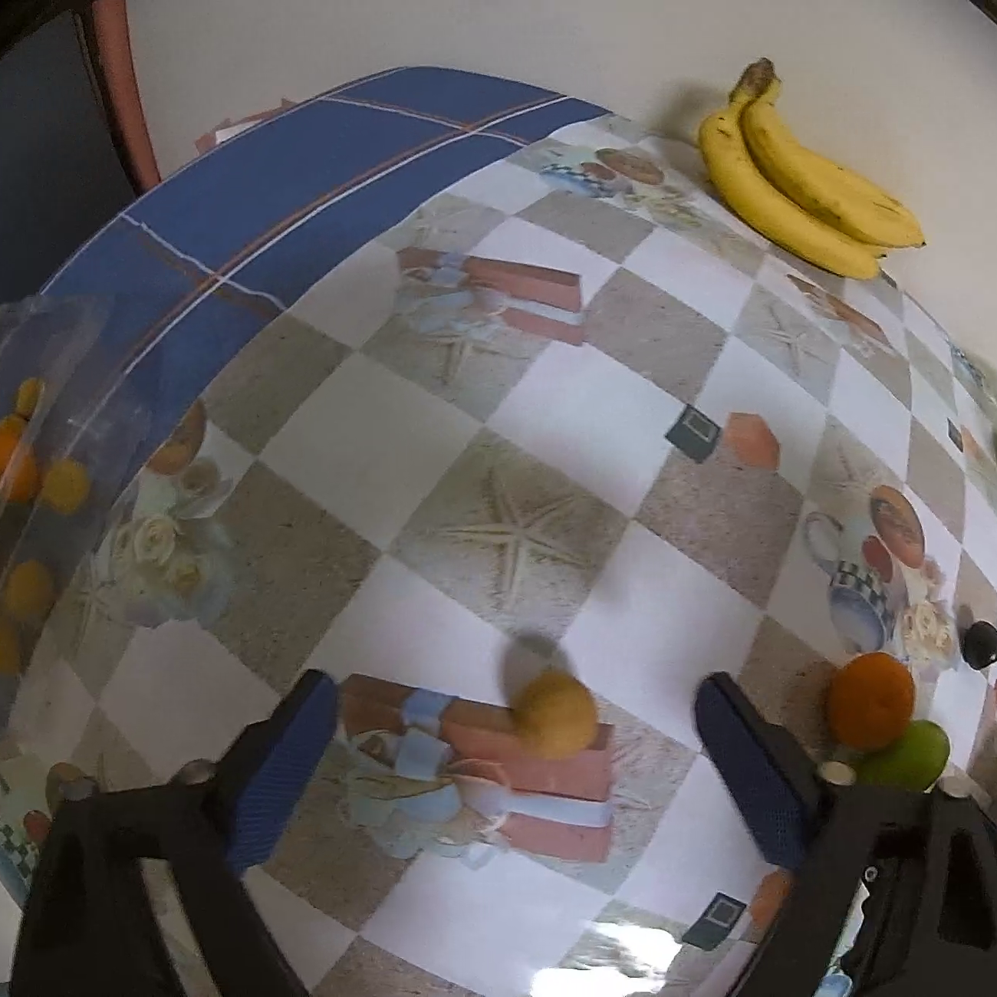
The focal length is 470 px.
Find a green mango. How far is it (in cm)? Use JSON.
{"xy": [886, 763], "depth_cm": 12.9}
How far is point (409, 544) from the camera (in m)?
0.159
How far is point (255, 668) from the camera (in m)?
0.139
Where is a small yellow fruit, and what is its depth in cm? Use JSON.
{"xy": [554, 711], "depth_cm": 12.9}
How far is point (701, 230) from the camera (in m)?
0.237
